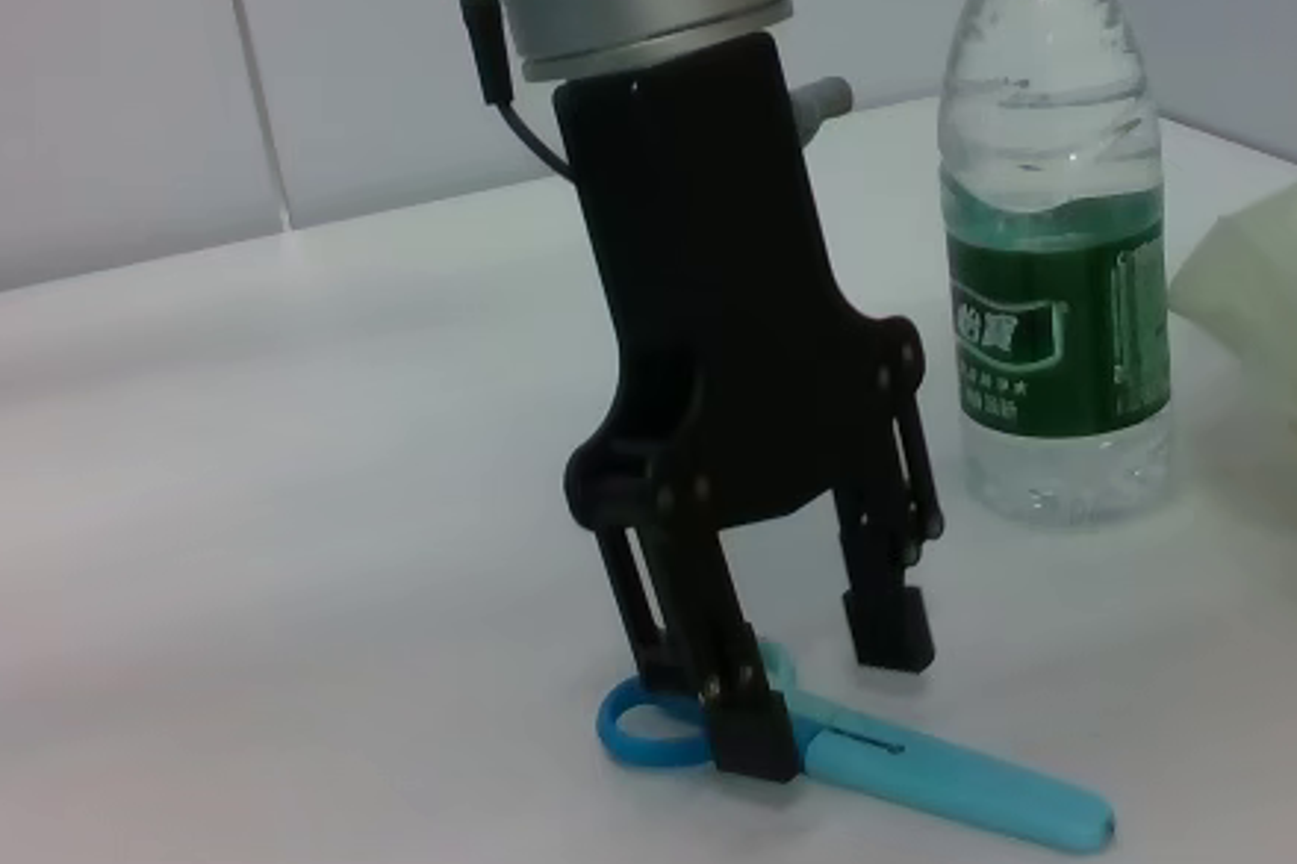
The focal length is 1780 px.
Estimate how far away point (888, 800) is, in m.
0.38
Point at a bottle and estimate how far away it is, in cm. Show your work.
Position in the image: (1047, 113)
Edge pixels: (945, 195), (1160, 183)
Size in pixels = √((1160 - 945)² + (195 - 183)²) = 215 px
Actual size ≈ 5.6 cm
Depth = focal length × actual size / size in pixels = 1780 × 5.6 / 215 = 46.4 cm
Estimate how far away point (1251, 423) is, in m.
0.54
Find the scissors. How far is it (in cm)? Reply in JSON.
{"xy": [853, 750], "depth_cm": 38.3}
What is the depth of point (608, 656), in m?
0.44
